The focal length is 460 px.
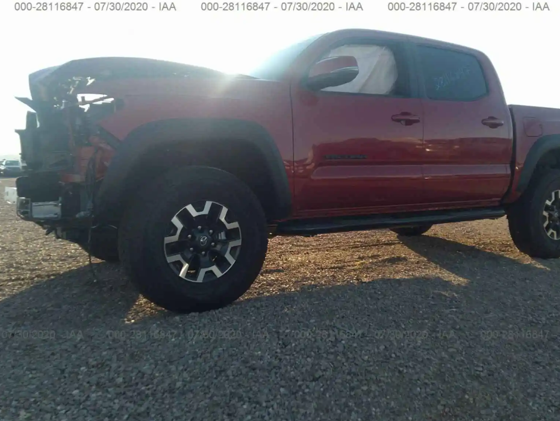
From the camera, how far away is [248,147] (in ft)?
10.4

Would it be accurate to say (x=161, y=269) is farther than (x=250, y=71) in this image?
No

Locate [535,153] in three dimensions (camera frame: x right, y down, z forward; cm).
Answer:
(256, -57, 460)

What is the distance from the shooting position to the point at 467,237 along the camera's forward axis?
6.07m

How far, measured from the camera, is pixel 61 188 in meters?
2.97

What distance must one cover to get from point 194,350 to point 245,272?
735 millimetres

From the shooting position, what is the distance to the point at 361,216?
12.7 feet

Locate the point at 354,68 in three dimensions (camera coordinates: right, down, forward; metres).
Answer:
(0.52, -0.98, 3.20)

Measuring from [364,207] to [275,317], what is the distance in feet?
4.29

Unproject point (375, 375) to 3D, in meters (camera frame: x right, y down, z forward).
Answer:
(0.46, 0.80, 2.26)

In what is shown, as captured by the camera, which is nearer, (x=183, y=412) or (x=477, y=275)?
(x=183, y=412)

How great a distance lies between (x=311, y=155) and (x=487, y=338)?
1.66m

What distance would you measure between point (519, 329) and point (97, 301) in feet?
9.25

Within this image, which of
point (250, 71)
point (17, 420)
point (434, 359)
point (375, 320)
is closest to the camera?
point (17, 420)

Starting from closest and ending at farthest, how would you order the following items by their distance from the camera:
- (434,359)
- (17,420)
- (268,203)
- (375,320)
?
(17,420), (434,359), (375,320), (268,203)

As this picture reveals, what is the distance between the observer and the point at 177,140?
294cm

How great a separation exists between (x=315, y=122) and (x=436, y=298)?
1.54 meters

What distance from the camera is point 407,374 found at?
2271 millimetres

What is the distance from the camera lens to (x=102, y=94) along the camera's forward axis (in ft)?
9.37

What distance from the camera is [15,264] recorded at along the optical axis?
4593 mm

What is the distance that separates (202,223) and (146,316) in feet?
2.29

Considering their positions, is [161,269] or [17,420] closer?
[17,420]

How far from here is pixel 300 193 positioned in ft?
11.2
